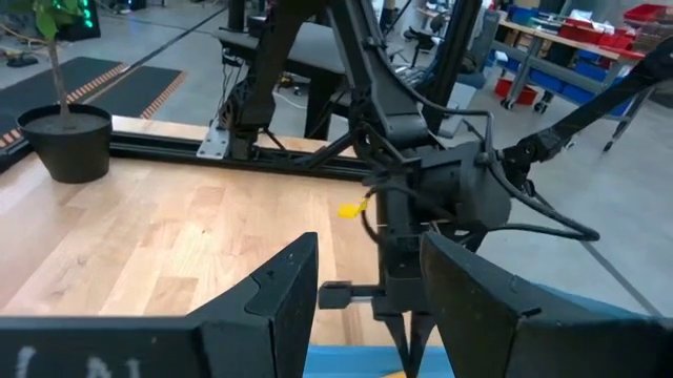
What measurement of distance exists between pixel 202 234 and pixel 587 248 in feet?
8.378

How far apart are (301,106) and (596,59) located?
3.601 meters

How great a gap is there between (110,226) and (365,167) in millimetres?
481

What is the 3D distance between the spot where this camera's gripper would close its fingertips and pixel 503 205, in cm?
24.2

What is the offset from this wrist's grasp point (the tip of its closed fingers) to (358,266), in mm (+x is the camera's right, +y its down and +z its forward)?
(18, 93, 409)

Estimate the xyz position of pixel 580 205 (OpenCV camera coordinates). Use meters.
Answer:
(1.950, 0.105, 2.720)

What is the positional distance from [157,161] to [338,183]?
1.170 feet

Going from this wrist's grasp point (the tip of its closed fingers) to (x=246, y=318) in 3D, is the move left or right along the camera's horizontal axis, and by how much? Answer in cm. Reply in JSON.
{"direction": "left", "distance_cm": 2.6}

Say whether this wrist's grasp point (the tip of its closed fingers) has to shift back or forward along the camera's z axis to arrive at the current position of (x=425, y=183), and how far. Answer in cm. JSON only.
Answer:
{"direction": "forward", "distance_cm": 20.7}

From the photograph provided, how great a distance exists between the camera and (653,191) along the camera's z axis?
3.204 m

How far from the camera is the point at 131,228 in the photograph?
501 mm

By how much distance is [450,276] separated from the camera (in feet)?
0.271

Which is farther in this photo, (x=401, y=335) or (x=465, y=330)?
(x=401, y=335)

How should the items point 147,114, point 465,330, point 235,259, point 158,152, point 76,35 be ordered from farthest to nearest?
1. point 76,35
2. point 147,114
3. point 158,152
4. point 235,259
5. point 465,330

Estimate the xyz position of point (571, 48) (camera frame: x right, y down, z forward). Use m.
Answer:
(2.924, -1.810, 4.238)

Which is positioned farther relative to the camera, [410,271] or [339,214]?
[339,214]

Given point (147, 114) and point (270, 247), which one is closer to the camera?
point (270, 247)

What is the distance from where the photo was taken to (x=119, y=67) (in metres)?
3.336

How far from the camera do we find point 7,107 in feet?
7.751

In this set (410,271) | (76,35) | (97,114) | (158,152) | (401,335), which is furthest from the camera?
(76,35)

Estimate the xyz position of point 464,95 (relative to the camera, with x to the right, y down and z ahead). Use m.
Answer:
(0.447, -0.348, 1.213)

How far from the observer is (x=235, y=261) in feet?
1.581

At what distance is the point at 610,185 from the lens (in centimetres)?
314.5

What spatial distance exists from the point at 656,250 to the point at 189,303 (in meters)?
3.084

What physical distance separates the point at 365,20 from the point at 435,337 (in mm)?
393

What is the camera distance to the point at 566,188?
9.641ft

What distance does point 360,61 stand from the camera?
0.357 meters
